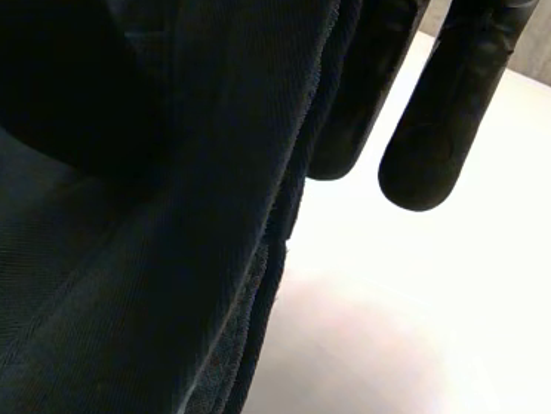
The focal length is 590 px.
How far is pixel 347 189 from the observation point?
0.376 metres

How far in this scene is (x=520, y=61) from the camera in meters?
0.678

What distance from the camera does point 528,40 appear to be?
26.29 inches

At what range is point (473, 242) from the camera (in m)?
0.357

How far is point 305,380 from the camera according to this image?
248mm
